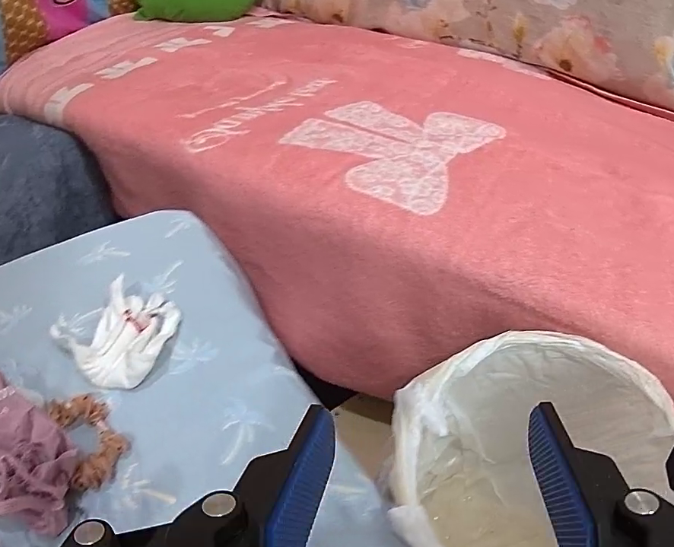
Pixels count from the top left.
1. Please estimate how far the light blue table @ (211,329) lies from the crumpled white tissue @ (119,337).
0.079 m.
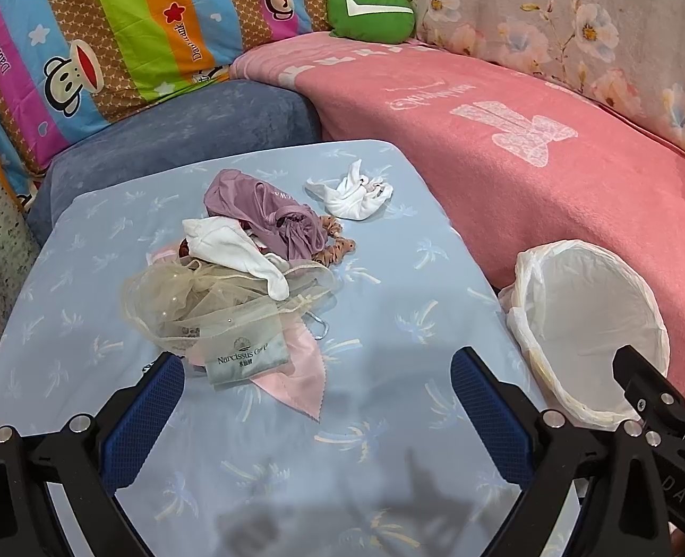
2. Please estimate how far the crumpled white rag @ (353,195) lies from the mauve drawstring bag @ (258,214).
0.152 m.
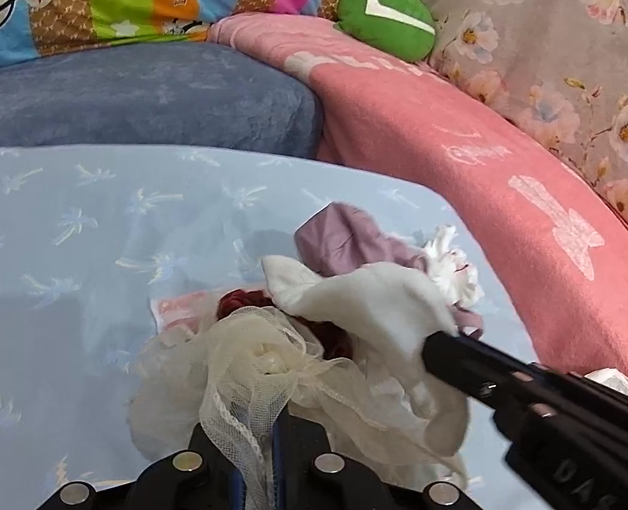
3. Please estimate how far the spot at (465,135) lies from the pink wrapper @ (177,307).
0.639 m.
